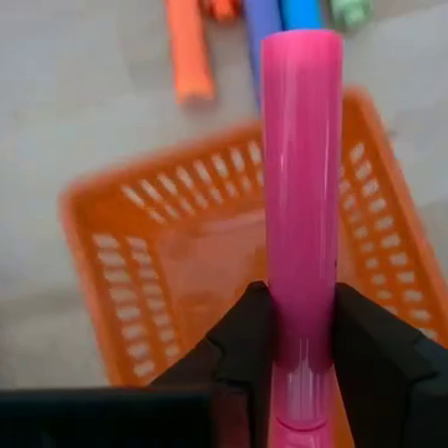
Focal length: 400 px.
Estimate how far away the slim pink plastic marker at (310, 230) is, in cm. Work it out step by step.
Real size ≈ 1.5 cm
Opposite edges: (266, 230), (336, 230)
Size in the image = 336 - 266 = 70 px
Depth = focal length × real size / size in the image = 400 × 1.5 / 70 = 8.6 cm
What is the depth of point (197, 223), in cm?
19.0
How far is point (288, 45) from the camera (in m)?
0.079
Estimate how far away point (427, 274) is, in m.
0.132
